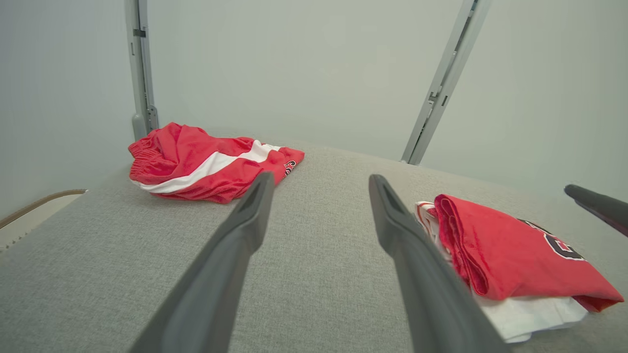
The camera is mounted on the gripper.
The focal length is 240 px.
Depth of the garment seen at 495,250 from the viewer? roughly 0.267 metres
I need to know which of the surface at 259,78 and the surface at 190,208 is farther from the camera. the surface at 259,78
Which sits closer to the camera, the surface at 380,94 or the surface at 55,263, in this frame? the surface at 55,263
